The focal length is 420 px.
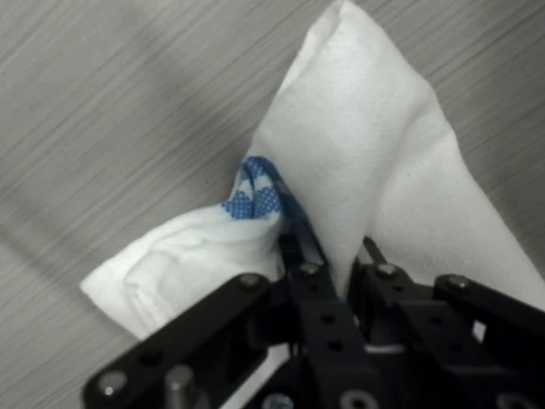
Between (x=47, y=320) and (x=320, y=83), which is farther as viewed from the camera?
(x=47, y=320)

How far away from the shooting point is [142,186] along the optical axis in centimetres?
17.1

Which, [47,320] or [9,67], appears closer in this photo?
[9,67]

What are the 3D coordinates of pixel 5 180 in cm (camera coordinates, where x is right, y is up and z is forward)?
(-11.1, 1.0, 16.7)

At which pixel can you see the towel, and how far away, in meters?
(358, 108), 0.137 meters

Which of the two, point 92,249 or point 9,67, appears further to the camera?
point 92,249

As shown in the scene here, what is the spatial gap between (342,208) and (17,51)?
131mm

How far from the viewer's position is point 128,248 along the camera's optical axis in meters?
0.173

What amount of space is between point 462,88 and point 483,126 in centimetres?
1.8

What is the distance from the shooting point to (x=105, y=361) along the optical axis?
0.205m

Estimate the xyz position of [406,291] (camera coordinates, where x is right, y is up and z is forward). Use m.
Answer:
(0.038, -0.025, 0.122)

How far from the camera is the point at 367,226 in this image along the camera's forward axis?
0.494 ft

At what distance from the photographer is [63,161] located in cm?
16.6

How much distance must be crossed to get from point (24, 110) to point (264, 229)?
105 mm

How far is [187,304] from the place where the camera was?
0.169m

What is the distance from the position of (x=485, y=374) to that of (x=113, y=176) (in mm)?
144

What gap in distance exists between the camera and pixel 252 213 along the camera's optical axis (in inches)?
6.73

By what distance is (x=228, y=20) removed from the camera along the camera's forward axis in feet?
0.489
